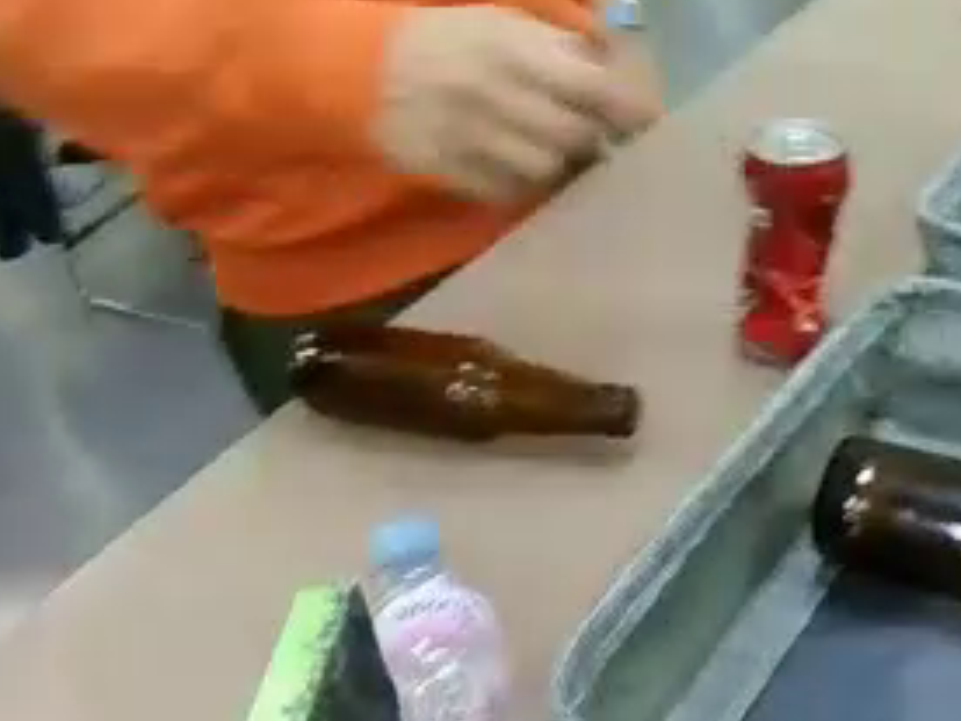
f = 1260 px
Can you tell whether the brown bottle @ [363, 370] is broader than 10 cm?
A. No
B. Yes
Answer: A. No
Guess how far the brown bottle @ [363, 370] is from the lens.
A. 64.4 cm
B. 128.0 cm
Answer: A. 64.4 cm
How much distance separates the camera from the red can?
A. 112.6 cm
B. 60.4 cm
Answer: B. 60.4 cm
